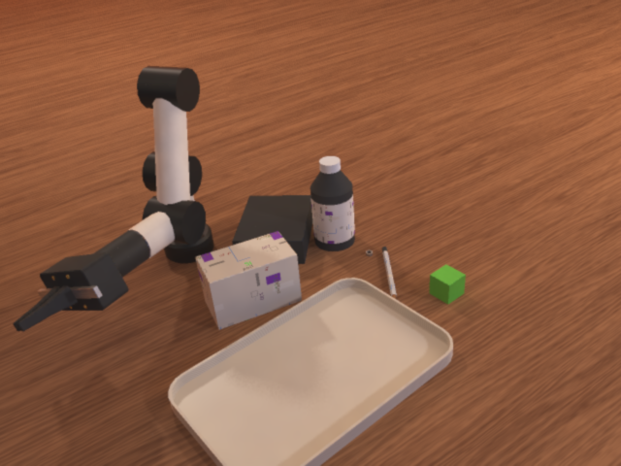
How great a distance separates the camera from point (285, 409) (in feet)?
2.175

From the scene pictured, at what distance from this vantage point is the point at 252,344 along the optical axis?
29.64 inches

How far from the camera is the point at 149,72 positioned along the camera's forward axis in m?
0.812

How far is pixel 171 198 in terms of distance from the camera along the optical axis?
2.619 ft

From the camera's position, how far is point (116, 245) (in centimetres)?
73.2

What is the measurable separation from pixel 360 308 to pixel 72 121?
1.005 meters

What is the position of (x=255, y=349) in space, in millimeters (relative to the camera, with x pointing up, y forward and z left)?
(-146, 745, 69)

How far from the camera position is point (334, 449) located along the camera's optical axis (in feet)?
2.000

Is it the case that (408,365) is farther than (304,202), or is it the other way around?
(304,202)

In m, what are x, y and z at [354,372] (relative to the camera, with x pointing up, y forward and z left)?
(-0.164, 0.701, -0.052)

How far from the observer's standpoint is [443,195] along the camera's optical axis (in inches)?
40.38

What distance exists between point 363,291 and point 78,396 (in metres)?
0.388

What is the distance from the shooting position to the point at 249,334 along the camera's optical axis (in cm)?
74.6

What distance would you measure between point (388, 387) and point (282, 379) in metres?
0.123

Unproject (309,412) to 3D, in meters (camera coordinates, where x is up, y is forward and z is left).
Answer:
(-0.198, 0.657, 0.002)

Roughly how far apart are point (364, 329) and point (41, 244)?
584 millimetres

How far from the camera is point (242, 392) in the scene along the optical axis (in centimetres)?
68.7

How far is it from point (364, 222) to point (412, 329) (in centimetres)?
26.2

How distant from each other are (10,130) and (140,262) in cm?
91.2
